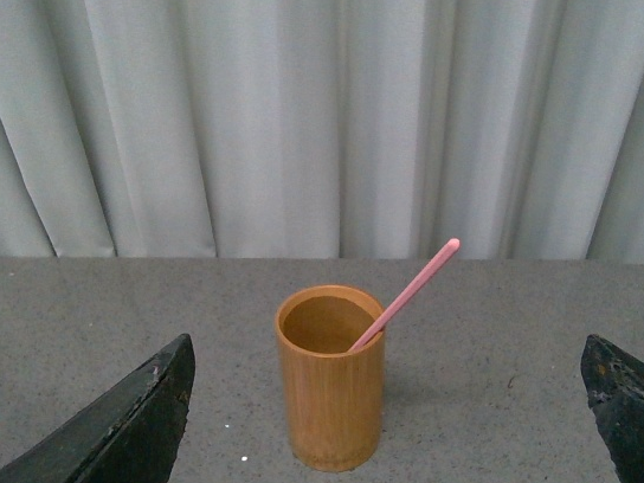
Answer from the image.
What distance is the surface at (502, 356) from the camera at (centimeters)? I'd estimate 48.2 centimeters.
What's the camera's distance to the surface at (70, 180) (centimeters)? Roughly 59.5 centimeters from the viewpoint.
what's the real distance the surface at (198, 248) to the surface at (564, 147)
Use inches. Around 20.0 inches.
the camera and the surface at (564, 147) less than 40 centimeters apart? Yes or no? No
